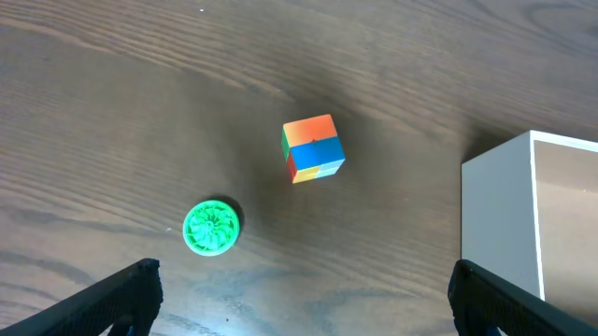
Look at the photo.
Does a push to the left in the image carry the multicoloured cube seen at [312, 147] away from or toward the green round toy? toward
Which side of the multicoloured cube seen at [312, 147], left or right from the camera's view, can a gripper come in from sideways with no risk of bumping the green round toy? right
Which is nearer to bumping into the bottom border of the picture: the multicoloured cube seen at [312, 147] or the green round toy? the green round toy
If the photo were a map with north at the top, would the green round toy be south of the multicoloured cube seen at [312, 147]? yes
